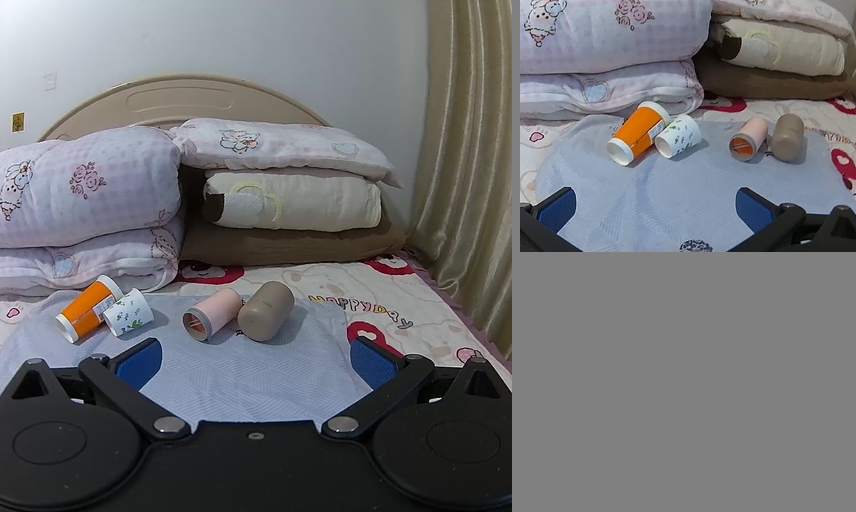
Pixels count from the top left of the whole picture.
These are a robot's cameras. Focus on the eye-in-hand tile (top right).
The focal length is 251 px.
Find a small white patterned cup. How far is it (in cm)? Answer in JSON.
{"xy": [679, 140], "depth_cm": 50.2}
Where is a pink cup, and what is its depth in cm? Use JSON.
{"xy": [747, 140], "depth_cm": 48.9}
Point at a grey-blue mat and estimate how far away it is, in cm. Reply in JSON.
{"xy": [650, 202], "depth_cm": 42.7}
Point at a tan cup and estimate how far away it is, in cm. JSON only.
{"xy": [788, 137], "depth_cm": 48.5}
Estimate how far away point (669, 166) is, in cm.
50.2
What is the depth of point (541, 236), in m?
0.073
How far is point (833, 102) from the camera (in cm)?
76.9
